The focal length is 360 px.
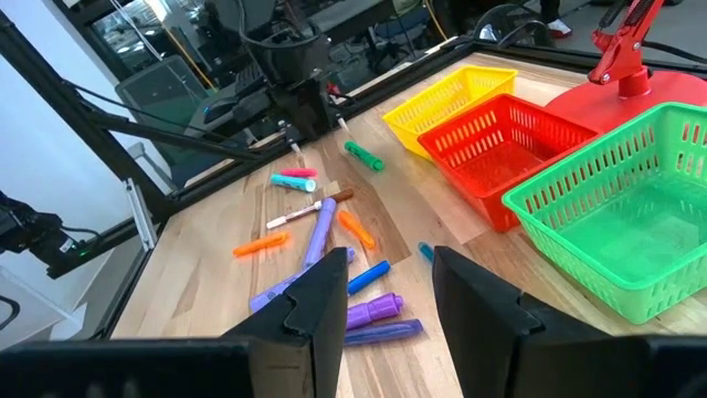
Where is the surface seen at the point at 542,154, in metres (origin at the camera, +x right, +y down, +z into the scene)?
(0.188, -0.045, 0.366)

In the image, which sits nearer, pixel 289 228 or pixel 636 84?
pixel 636 84

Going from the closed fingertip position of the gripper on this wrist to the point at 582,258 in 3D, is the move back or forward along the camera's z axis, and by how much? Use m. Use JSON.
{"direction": "forward", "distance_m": 0.096}

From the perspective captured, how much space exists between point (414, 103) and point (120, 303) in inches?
20.74

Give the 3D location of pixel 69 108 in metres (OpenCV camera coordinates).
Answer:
(-0.511, -0.156, 0.616)

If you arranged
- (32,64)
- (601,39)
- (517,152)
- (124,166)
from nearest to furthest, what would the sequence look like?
(601,39) → (517,152) → (32,64) → (124,166)

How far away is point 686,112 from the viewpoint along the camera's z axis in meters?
0.26

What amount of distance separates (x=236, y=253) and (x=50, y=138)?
2.65m

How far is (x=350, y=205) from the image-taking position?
0.47 m

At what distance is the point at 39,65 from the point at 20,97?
2.31 m

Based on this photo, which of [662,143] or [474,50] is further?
[474,50]

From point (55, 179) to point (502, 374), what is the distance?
306.2 cm

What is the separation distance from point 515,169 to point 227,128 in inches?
34.61

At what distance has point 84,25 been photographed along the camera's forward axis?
3.01 m

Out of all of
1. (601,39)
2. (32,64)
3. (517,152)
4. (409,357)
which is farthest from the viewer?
(32,64)

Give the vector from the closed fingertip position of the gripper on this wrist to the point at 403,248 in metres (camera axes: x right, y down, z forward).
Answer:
(0.033, 0.032, 0.252)

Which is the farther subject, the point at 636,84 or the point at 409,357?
the point at 636,84

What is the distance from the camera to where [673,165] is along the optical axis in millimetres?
280

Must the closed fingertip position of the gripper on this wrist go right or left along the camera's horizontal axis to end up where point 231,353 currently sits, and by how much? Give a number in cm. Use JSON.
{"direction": "left", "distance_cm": 2.3}

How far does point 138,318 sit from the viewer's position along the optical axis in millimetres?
476

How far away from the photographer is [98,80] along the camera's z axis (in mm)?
2855

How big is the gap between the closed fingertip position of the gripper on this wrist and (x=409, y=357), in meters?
0.18

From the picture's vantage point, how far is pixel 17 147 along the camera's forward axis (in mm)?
2190

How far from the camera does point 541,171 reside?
0.892ft

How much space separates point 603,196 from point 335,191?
32.8cm

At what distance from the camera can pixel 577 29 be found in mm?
2751

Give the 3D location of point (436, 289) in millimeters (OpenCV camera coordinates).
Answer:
(21, 25, 98)
